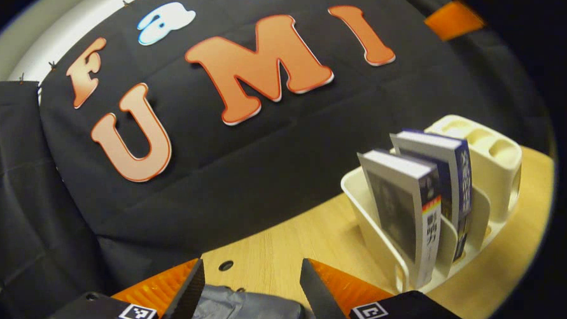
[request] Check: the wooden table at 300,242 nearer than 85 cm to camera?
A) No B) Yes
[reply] B
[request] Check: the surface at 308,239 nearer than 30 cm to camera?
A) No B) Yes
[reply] A
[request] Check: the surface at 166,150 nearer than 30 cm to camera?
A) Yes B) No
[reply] B
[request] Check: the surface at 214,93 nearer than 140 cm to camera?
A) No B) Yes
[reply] B
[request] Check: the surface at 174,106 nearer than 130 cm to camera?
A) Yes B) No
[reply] A
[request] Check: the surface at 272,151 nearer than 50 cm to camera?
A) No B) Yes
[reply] A
